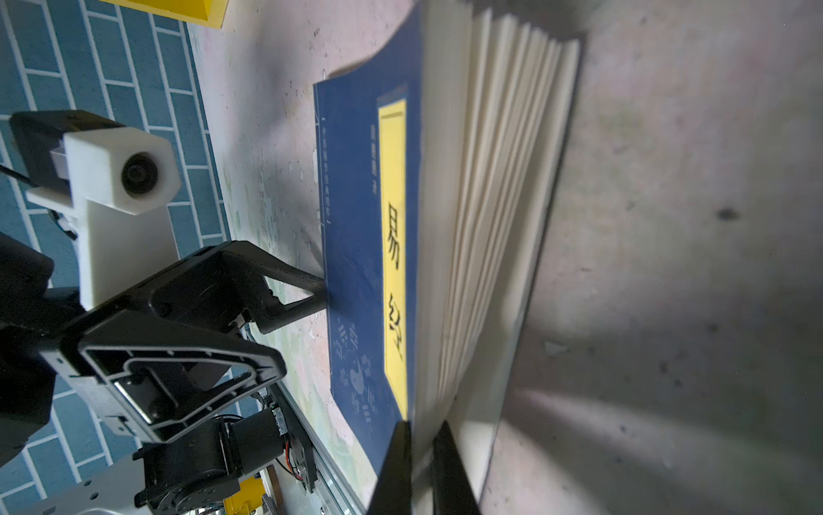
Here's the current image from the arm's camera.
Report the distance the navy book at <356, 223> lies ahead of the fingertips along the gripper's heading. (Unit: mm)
Around 65 mm forward.

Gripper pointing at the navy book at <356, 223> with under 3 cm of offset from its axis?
No

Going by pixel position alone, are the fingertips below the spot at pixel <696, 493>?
No.

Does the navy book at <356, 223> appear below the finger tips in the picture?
No.

